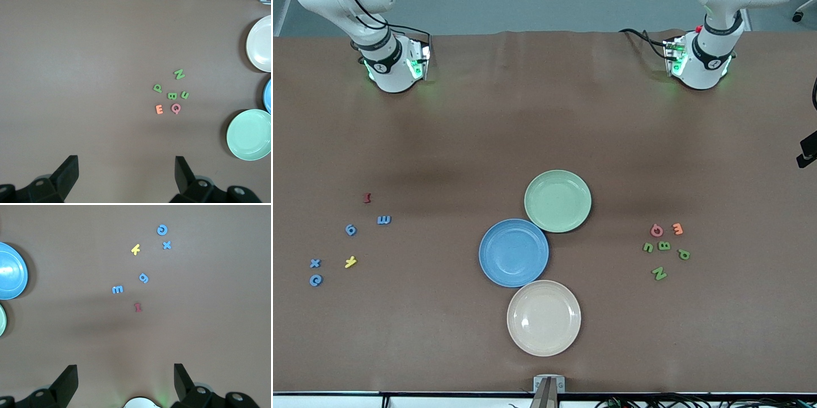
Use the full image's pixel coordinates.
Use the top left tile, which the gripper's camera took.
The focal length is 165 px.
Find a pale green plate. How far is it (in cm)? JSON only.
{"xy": [249, 134], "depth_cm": 63.3}
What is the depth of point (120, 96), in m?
0.600
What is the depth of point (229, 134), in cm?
62.3
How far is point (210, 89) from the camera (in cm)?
61.2
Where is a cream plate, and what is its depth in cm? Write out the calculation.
Position in the image: (260, 43)
Edge pixels: (258, 20), (258, 69)
Apparent size = 69 − 20 = 49 px
Physical size ≈ 16.6 cm
Depth = focal length × physical size ÷ apparent size = 165 × 16.6 ÷ 49 = 55.9 cm
